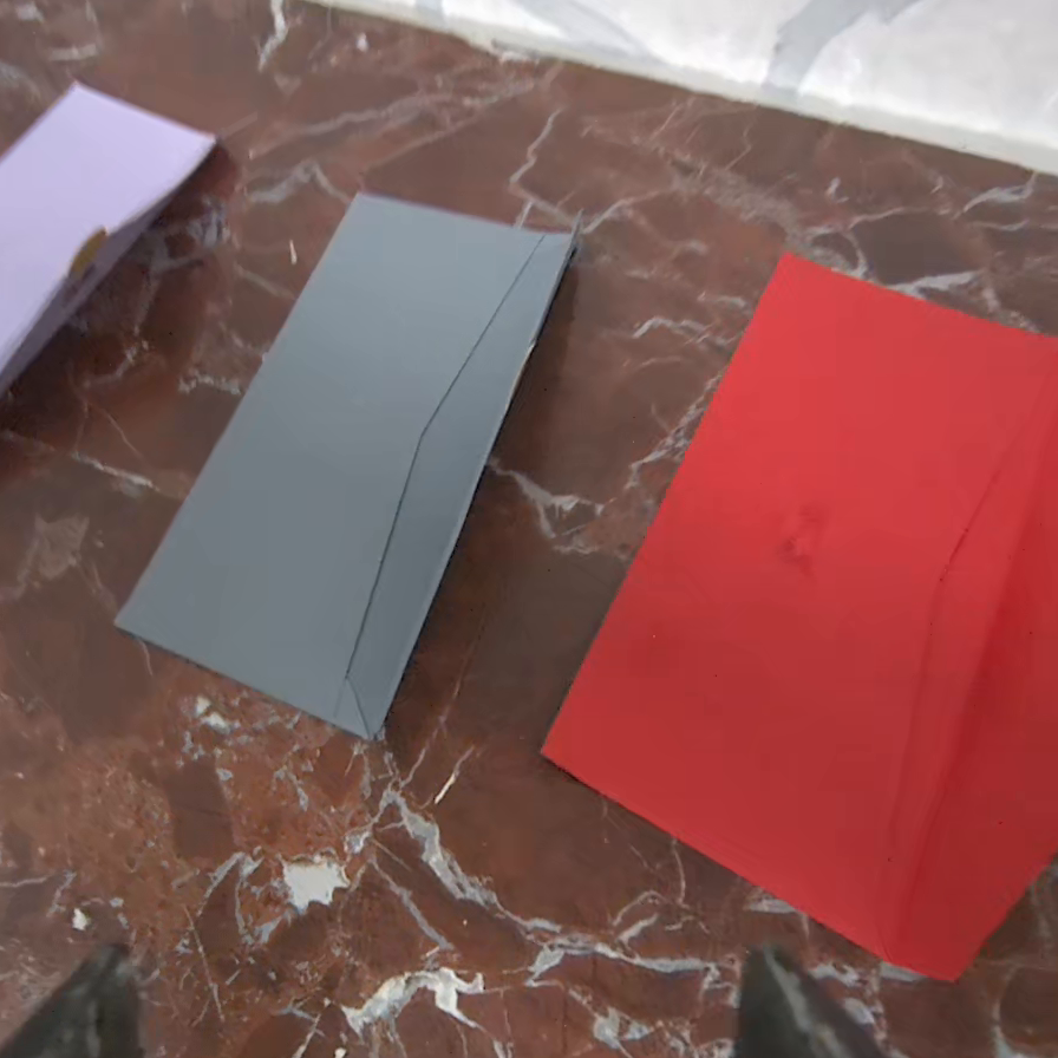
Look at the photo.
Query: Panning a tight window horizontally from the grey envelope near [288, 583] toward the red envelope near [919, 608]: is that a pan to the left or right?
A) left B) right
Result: B
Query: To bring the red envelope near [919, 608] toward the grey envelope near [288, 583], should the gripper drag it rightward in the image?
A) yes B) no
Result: B
